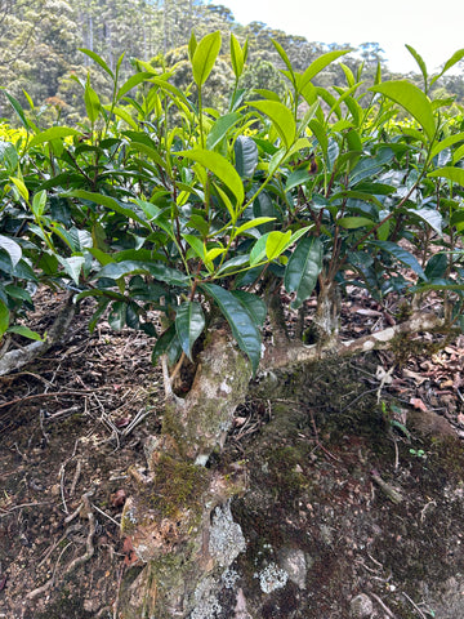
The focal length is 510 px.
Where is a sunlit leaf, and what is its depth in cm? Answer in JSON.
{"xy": [237, 321], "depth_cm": 56.1}
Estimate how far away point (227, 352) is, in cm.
66.2
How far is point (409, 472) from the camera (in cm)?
87.6
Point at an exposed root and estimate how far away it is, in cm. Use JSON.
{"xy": [88, 539], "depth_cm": 74.2}
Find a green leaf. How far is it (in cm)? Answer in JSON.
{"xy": [143, 268], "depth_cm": 57.4}
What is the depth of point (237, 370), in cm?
66.6
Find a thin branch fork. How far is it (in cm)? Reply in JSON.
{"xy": [348, 346], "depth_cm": 79.4}
